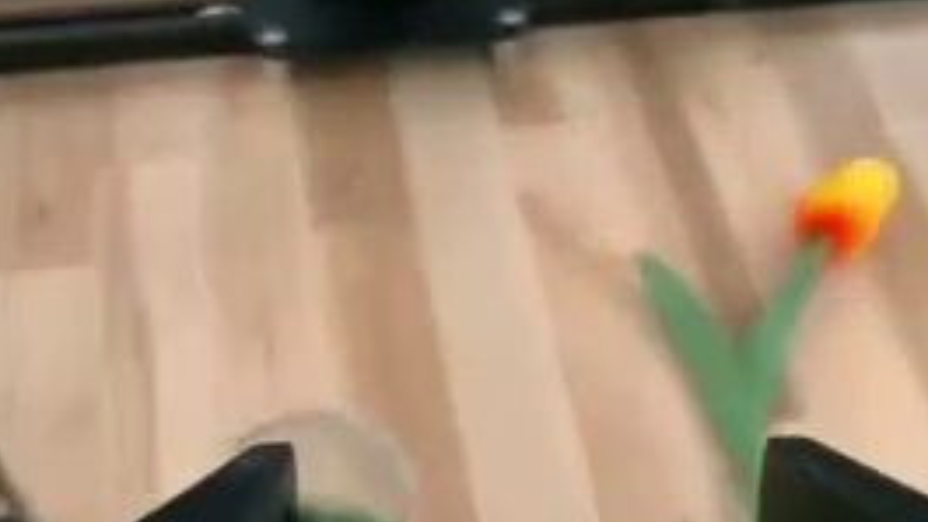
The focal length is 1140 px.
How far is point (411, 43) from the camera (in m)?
0.50
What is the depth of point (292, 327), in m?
0.44
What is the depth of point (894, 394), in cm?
44.2
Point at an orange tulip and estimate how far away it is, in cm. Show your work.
Pixel: (845, 201)
Endpoints: (825, 241), (871, 159)
Size in pixels = √((871 - 825)² + (241 - 159)²) = 94 px
Actual size ≈ 3.8 cm
Distance from the camera = focal length · actual size / size in pixels = 1140 · 3.8 / 94 = 46.1 cm
